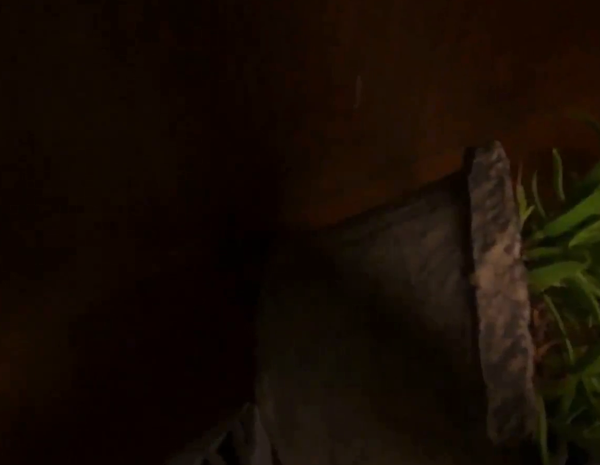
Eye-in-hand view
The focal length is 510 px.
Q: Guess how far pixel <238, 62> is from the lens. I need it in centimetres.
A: 13.8 centimetres
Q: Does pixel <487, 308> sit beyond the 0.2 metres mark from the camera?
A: no
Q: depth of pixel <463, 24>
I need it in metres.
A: 0.164 metres
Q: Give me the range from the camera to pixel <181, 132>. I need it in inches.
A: 5.8 inches
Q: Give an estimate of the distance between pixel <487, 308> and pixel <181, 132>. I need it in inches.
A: 3.9 inches
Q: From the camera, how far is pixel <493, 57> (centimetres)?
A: 18.6 centimetres
